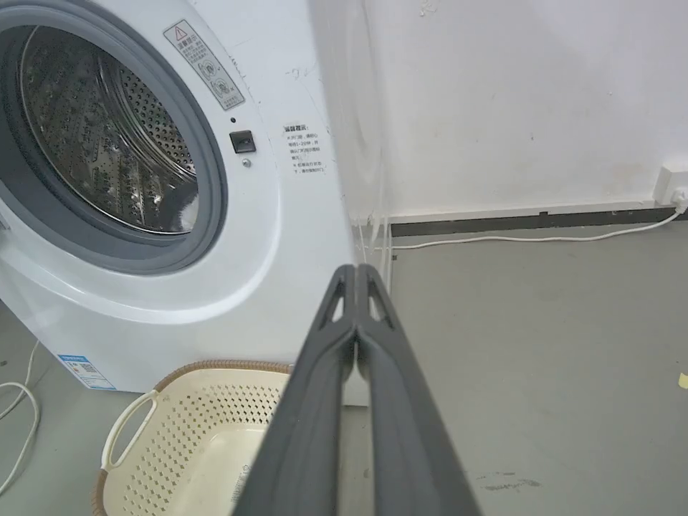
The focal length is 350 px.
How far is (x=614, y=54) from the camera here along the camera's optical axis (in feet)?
2.210

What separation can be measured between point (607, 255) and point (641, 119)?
12.11 inches

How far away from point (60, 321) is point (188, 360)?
223 millimetres

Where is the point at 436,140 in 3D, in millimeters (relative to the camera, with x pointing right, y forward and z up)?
(219, 821, 280)

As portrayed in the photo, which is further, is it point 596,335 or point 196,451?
point 596,335

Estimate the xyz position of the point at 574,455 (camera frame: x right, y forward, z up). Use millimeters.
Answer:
(338, 502, -290)

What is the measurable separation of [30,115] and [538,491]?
878 millimetres

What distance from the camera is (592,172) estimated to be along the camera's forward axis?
0.815 meters

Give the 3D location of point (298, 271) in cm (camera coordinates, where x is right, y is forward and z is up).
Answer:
(-5.5, 42.0, -1.5)

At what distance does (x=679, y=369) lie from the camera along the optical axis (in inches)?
22.44

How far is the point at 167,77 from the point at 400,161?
624mm

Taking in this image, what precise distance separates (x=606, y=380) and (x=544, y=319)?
0.494ft

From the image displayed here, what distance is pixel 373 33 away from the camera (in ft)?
2.327

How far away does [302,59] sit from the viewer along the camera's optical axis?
11.10 inches

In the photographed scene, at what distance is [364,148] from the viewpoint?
49.6 centimetres

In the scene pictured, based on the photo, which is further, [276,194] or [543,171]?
[543,171]

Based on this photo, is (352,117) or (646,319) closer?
(352,117)

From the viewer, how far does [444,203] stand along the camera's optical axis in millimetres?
911

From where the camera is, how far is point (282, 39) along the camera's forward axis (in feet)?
0.900

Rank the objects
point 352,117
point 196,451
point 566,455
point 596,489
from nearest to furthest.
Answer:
point 352,117, point 596,489, point 566,455, point 196,451

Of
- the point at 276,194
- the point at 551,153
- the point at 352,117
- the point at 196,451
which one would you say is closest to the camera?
the point at 276,194

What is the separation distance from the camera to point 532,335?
0.678 m

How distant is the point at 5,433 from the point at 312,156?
2.914 feet
